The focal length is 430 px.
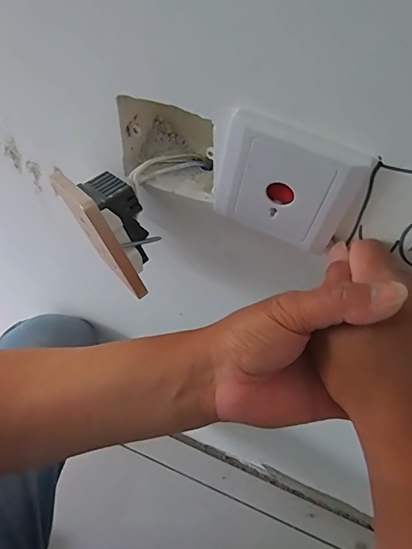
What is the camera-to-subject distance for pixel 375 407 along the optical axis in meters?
0.23

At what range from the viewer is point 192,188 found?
32.9 centimetres

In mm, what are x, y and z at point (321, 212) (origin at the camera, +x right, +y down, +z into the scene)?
(73, -39, 270)

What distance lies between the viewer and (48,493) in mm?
512

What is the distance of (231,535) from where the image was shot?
1002mm

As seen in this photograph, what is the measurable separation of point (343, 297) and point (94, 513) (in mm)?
1072

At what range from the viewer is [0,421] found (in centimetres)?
25.9

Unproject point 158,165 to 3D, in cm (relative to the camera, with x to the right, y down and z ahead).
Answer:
(-3.7, -8.4, 32.8)

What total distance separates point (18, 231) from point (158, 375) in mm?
1283

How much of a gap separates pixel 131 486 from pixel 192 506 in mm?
161

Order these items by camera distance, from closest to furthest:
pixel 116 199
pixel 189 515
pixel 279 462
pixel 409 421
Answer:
1. pixel 409 421
2. pixel 116 199
3. pixel 279 462
4. pixel 189 515

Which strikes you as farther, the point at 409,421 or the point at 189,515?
the point at 189,515

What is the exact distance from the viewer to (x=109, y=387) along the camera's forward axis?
26.4 cm

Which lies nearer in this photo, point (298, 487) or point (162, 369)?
point (162, 369)

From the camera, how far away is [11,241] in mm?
1392

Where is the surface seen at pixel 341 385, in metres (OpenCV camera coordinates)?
(0.079, 0.064, 0.248)

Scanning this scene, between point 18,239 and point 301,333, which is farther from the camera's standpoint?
point 18,239

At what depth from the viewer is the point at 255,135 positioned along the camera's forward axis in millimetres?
246

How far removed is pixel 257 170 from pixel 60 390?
18.4cm

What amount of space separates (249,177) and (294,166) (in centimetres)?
3.2

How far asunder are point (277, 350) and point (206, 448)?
25.81 inches

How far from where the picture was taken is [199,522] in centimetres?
103.8

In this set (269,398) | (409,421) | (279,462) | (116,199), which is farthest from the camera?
(279,462)
